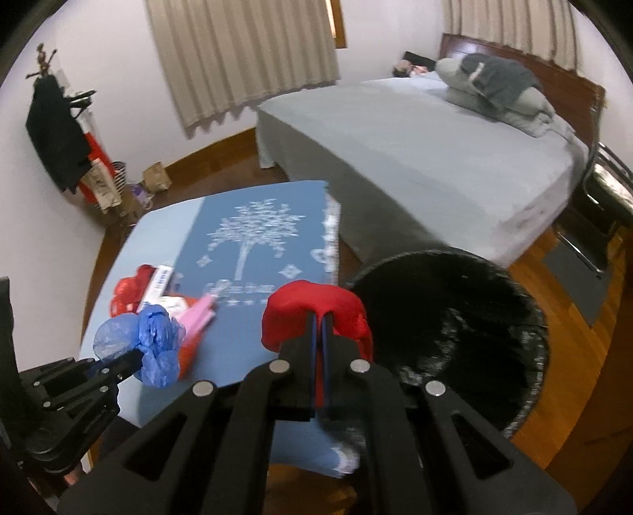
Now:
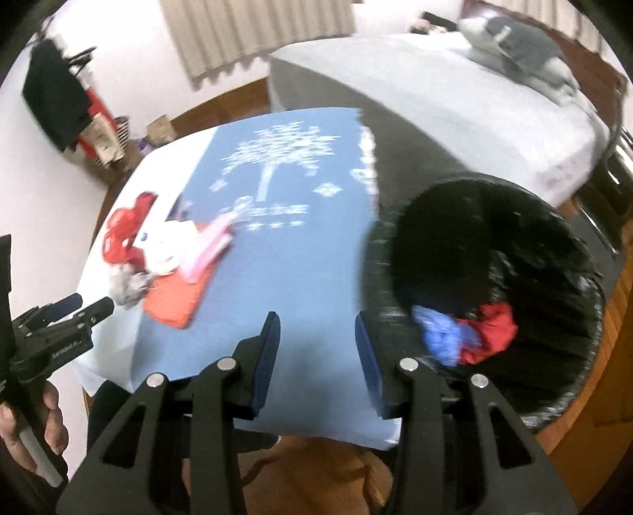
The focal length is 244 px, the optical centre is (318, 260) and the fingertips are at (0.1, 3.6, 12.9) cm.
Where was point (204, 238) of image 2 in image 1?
[193, 312]
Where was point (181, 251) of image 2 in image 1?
[176, 323]
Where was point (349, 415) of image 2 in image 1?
[305, 445]
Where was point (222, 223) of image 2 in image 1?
[207, 300]
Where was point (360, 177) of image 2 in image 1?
[320, 257]
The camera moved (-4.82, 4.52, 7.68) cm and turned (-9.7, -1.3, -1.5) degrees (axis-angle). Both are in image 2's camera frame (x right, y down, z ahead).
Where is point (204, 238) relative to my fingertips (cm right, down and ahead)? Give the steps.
Match in image 1: (193, 312)
Lens distortion: too large to triangulate
Depth by eye ≈ 26.5 cm
Right of the camera ≈ -13.5 cm
Down from the camera ≈ -2.6 cm
From the fingertips = (right, down, depth) - fingertips = (-13.5, -2.6, 26.5) - (0.1, 3.6, 12.9) = (-13.6, -6.2, 13.6) cm
Between the fingers? no
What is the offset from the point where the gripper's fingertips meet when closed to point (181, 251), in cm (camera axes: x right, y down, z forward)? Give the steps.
Match in image 1: (176, 323)
Lens distortion: too large to triangulate
Depth by eye ≈ 26.9 cm
Right of the camera ≈ -17.0 cm
Down from the camera ≈ -1.1 cm
From the fingertips = (right, down, depth) - fingertips = (-17.0, -1.1, 26.9) - (0.1, 3.6, 12.9) = (-17.1, -4.7, 14.0) cm
Between the fingers? no
